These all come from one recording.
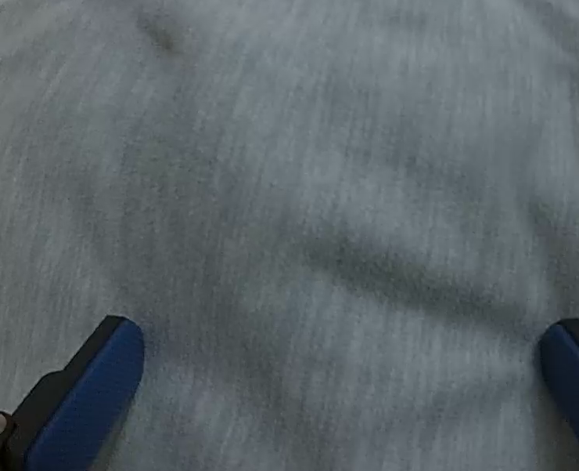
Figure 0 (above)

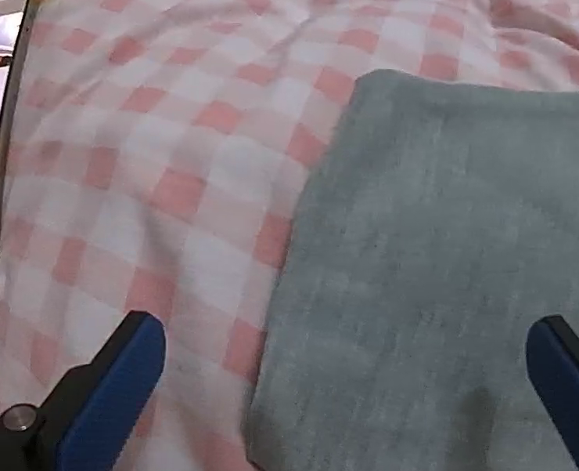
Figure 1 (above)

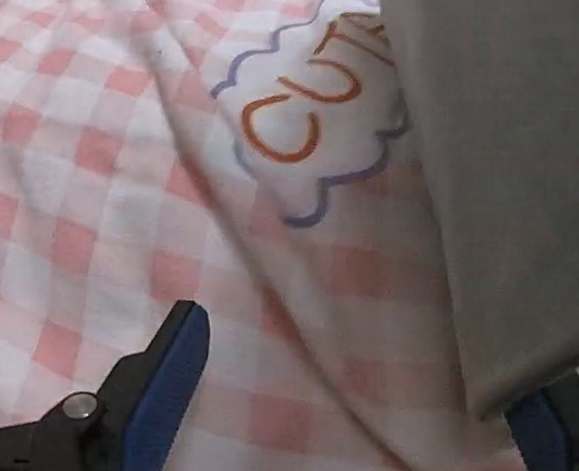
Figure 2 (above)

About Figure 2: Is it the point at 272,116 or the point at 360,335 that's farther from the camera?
The point at 272,116
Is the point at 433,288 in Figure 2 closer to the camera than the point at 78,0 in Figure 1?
Yes
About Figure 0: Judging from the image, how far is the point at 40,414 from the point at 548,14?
15.5 centimetres
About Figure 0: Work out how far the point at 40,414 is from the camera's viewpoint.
7.3 centimetres
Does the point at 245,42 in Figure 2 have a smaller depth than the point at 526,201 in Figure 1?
No
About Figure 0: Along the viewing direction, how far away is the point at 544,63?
10.2 centimetres
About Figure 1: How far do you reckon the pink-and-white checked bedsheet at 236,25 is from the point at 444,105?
11.7 centimetres
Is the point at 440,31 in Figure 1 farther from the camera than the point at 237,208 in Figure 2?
Yes
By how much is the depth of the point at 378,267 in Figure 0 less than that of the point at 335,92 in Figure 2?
7.6 centimetres
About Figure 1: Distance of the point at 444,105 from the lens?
15.3 centimetres
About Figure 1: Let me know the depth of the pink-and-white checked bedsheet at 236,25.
21.6 centimetres
